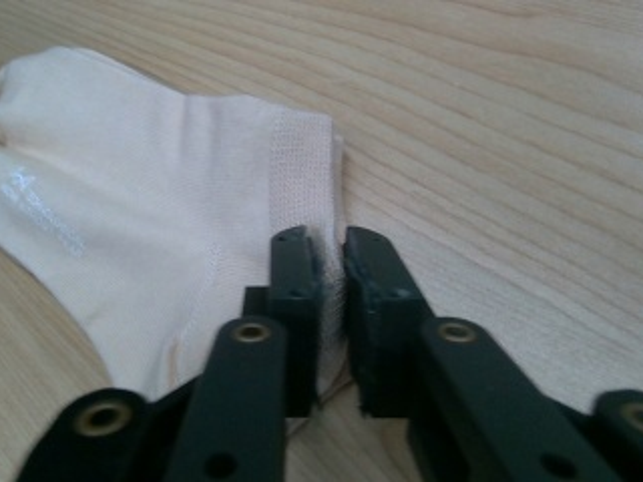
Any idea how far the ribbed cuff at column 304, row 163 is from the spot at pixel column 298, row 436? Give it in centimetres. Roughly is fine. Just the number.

7

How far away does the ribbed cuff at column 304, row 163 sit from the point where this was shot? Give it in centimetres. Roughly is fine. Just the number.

11

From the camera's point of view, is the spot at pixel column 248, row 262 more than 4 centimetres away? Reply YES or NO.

YES.

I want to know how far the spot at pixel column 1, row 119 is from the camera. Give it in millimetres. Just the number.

161

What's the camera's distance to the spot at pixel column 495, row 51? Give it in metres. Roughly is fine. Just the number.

0.14

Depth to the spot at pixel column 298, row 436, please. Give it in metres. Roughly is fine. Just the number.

0.10

